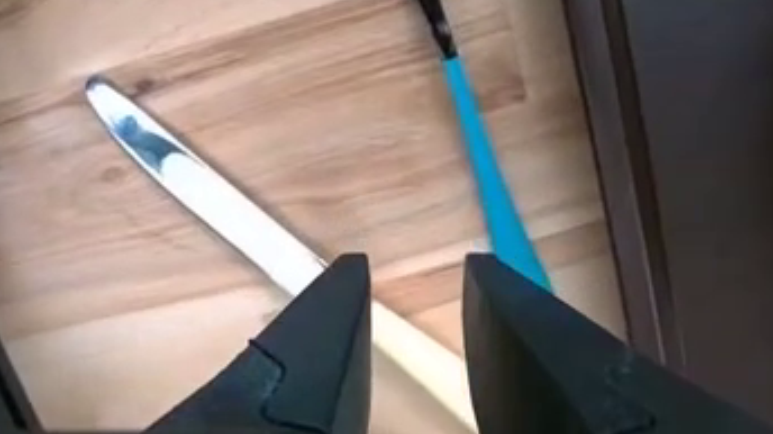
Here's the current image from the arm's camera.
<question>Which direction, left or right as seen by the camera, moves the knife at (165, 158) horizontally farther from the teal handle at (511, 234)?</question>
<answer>left</answer>
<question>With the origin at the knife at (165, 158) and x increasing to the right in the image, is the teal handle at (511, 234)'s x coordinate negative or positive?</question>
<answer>positive</answer>
